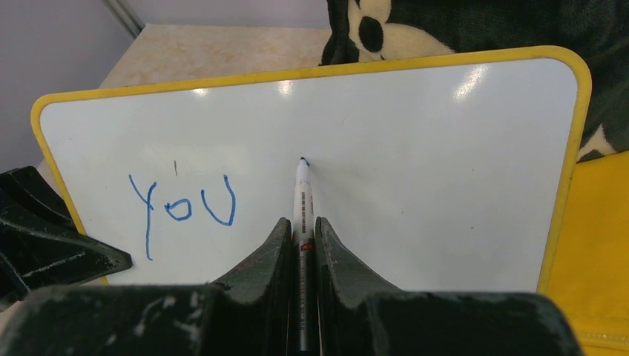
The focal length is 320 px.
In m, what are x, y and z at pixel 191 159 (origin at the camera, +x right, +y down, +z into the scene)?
(-0.083, -0.014, 0.217)

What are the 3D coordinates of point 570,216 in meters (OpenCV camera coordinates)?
(0.239, 0.034, 0.297)

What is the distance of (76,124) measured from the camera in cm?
22.3

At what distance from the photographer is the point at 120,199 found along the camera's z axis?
9.53 inches

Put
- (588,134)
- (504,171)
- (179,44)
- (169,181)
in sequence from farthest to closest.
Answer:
(179,44)
(588,134)
(169,181)
(504,171)

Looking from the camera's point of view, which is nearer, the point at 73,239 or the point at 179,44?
the point at 73,239

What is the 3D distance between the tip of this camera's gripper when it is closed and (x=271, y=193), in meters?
0.073

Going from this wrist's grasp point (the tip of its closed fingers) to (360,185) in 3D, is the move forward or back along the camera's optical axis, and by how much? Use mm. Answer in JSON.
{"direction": "forward", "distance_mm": 55}

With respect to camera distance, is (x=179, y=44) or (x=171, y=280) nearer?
(x=171, y=280)

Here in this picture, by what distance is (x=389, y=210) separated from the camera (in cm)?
20.6

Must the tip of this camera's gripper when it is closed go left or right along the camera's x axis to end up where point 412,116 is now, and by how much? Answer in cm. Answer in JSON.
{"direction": "right", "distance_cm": 5.9}

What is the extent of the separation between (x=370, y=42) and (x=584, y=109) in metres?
0.182

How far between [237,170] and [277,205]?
0.114 feet

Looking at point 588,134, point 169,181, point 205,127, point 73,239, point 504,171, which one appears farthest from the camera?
point 588,134

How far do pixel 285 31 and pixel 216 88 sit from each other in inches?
17.96

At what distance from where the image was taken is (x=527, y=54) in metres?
0.159

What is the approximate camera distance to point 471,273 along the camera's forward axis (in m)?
0.213

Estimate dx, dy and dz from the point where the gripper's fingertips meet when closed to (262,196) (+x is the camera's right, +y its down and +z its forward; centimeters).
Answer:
(-3.2, -1.0, 6.9)

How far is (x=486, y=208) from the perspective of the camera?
193 millimetres

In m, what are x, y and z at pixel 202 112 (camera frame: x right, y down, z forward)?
(-0.071, -0.043, 0.202)

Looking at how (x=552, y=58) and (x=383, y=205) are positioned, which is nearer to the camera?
(x=552, y=58)

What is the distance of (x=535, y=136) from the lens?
0.564 ft

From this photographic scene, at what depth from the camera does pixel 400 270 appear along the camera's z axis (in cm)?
22.5

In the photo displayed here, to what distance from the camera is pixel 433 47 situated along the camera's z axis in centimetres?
25.4

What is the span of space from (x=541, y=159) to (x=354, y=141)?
4.06 inches

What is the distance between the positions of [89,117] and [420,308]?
256mm
